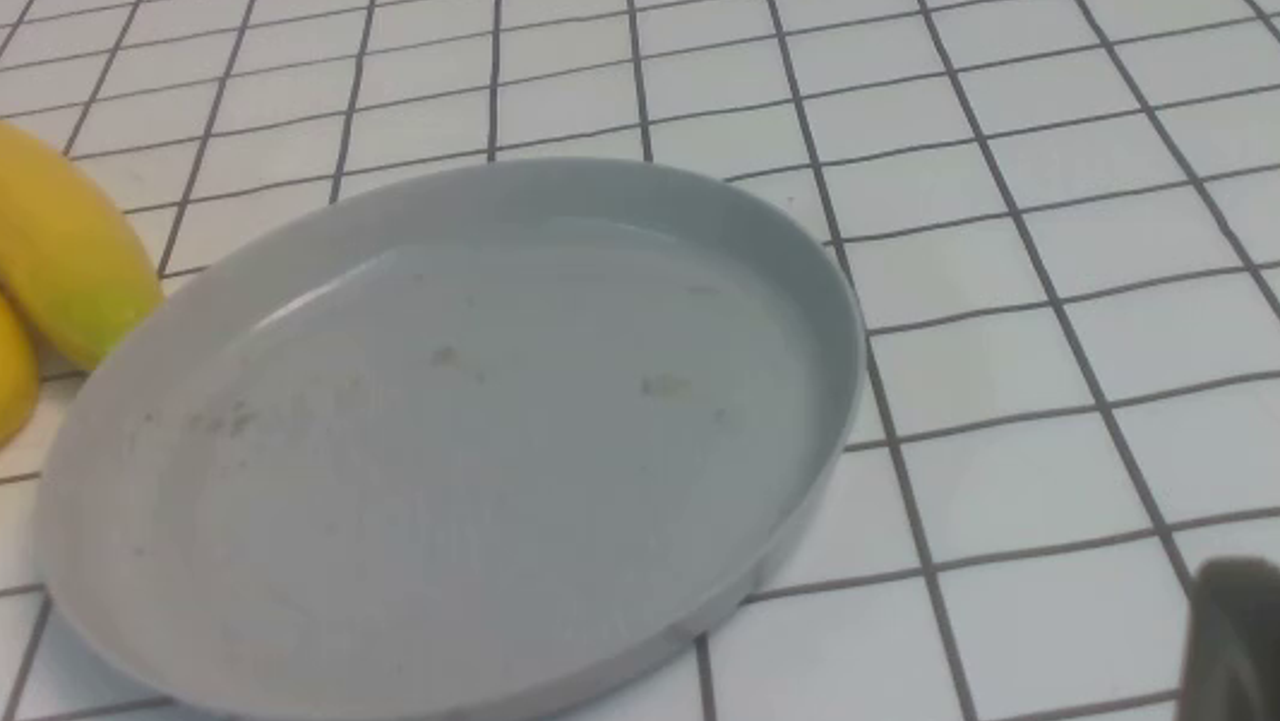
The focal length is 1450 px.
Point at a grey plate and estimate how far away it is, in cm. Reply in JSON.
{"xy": [491, 428], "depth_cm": 35.1}
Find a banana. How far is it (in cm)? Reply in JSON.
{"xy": [58, 243], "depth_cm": 38.8}
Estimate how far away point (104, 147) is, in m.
0.49
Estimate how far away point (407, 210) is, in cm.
40.9
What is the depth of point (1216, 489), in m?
0.31
